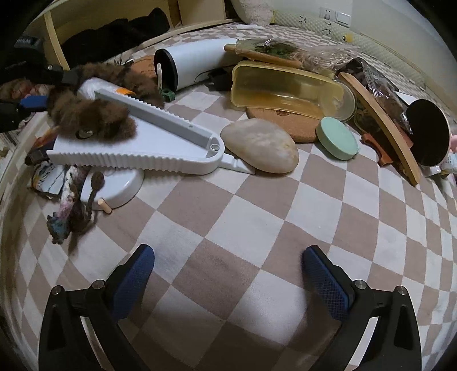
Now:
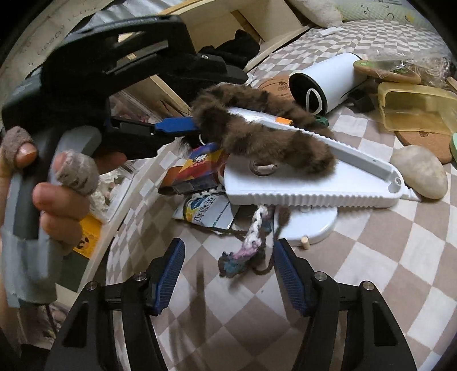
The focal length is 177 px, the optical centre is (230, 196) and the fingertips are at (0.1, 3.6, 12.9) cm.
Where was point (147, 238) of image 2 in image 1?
[13, 211]
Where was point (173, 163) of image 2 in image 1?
[43, 133]
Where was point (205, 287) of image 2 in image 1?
[40, 252]
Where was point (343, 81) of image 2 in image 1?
[205, 60]
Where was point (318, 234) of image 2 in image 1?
[113, 196]
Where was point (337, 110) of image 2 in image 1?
[193, 87]
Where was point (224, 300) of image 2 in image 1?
[51, 264]
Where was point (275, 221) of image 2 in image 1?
[87, 184]
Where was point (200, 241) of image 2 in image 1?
[41, 208]
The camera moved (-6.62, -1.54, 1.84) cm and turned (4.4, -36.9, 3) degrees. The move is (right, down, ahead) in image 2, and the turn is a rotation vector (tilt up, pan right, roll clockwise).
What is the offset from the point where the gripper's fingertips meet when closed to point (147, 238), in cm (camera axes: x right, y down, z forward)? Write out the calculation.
Match in image 1: (13, 211)
Lens distortion: too large to triangulate
Depth ≈ 24.6 cm
Right of the camera ≈ -12.7 cm
Down from the camera ≈ 6.5 cm
Offset = (right, down, depth) - fingertips = (-12.7, 6.5, 24.6) - (0.1, 3.6, 12.9) = (-12.8, 2.9, 11.7) cm
Between the fingers? no
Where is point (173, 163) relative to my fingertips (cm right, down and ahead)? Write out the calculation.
Match in image 1: (43, 133)
Lens distortion: too large to triangulate
Depth ≈ 34.3 cm
Right of the camera ≈ -11.6 cm
Down from the camera ≈ -6.7 cm
Offset = (right, down, depth) - fingertips = (-11.6, -6.7, 34.3) - (0.1, 3.6, 12.9) = (-11.7, -10.3, 21.4) cm
Between the fingers? no
